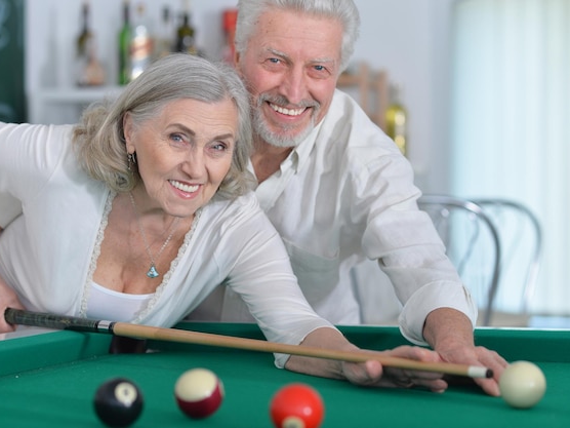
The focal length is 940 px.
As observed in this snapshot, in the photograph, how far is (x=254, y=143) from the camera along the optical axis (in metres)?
2.17

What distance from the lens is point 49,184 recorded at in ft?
6.01

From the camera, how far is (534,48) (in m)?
5.40

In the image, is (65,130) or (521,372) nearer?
(521,372)

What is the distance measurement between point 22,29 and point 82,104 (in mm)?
460

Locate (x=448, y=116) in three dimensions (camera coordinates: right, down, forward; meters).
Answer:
(0.95, -0.57, 5.45)

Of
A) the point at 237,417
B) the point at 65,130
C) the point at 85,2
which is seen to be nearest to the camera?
the point at 237,417

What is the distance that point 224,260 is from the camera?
1874 millimetres

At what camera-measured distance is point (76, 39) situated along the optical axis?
459 centimetres

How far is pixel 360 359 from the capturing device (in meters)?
1.40

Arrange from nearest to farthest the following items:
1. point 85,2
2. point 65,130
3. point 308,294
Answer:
point 65,130 < point 308,294 < point 85,2

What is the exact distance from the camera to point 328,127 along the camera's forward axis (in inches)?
86.9

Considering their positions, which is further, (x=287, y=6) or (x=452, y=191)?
(x=452, y=191)

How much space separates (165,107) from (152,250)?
0.32 m

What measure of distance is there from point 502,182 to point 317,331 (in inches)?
157

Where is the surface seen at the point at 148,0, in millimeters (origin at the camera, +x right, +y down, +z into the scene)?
(-711, -1107, 4865)

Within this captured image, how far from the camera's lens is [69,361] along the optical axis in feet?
5.37

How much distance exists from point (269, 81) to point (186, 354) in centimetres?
65

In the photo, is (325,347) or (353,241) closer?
(325,347)

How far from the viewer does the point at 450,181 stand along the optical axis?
5509 mm

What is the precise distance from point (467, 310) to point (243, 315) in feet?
2.32

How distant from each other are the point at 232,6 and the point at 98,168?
3406mm

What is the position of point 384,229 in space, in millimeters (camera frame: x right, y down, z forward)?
(207, 32, 1940)
